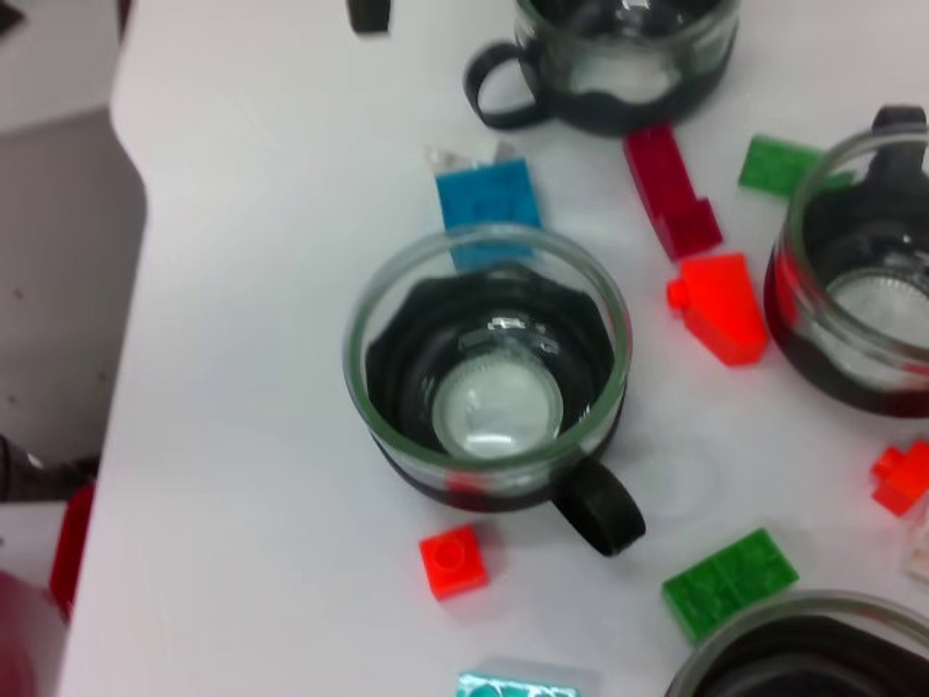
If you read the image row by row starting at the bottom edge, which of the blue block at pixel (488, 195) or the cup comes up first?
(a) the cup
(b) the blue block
a
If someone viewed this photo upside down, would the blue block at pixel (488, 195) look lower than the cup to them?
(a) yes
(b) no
a
